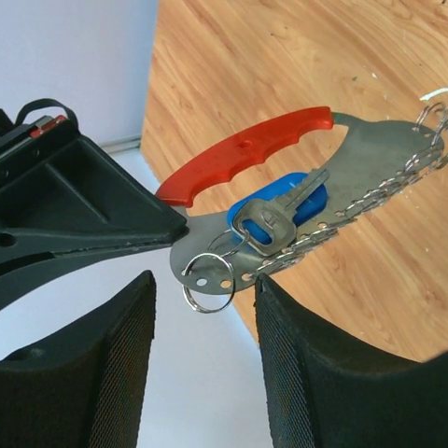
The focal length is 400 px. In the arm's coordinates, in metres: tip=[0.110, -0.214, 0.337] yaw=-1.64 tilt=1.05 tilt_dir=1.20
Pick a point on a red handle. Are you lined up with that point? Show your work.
Red handle: at (242, 151)
Spot straight below the gripper: (262, 255)
Error right in the picture ≈ -0.058 m
Error up in the picture ≈ 0.015 m
Picture right, in the arm's axes = (cos(yaw), sin(yaw)) = (cos(-1.64), sin(-1.64)) = (-0.069, -0.998)
Picture up, in the arm's axes = (-sin(yaw), cos(yaw)) = (0.998, -0.069)
Move = error right × picture right + error up × picture up = -0.058 × (-0.069, -0.998) + 0.015 × (0.998, -0.069) = (0.019, 0.057) m
Target = tip + move = (0.110, -0.214) + (0.019, 0.057) = (0.129, -0.157) m
Distance to move = √(0.019² + 0.057²) = 0.060 m
Lined up (within 0.02 m)? 0.060 ≥ 0.02, so no
